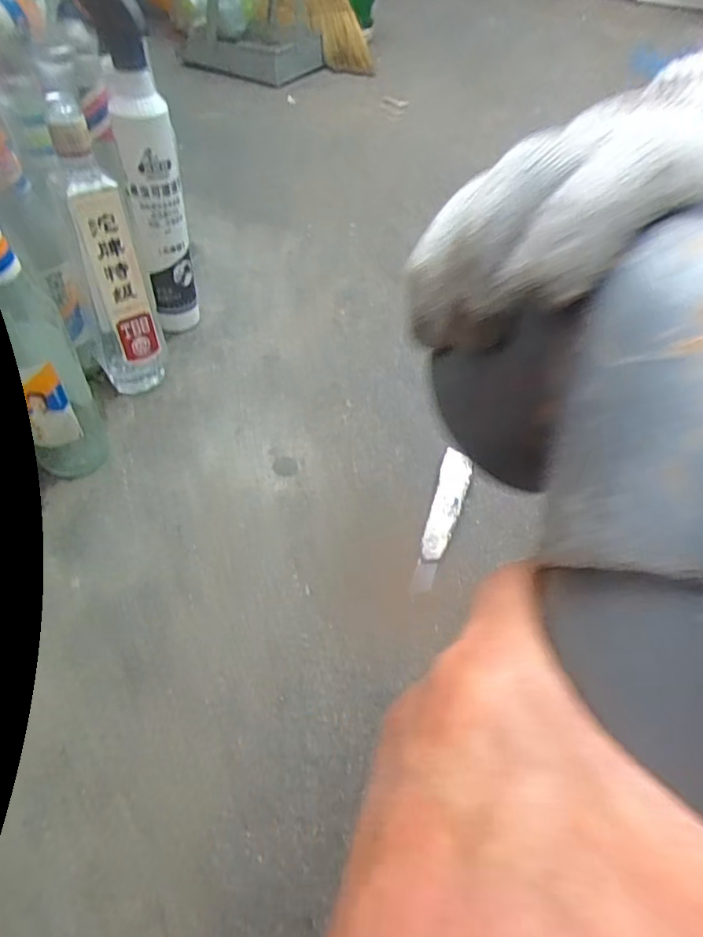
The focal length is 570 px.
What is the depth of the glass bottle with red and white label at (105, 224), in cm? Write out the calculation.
Endpoints: (56, 91), (143, 392)
Physical span ≈ 30.9 cm
Span in pixels = √((143 − 56)² + (392 − 91)²) = 313 px
Distance = focal length × physical span ÷ span in pixels = 570 × 30.9 ÷ 313 = 56.3 cm
